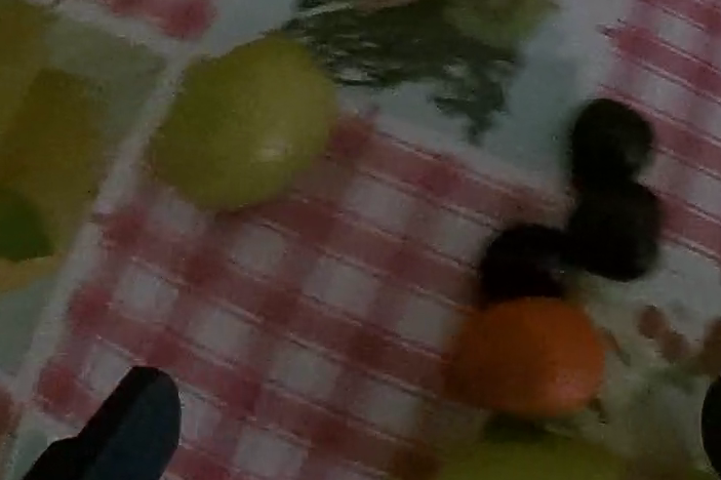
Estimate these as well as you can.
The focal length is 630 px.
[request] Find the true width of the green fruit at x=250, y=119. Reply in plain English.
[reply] That'd be about 5.0 cm.
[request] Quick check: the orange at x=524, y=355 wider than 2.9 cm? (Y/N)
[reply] Y.
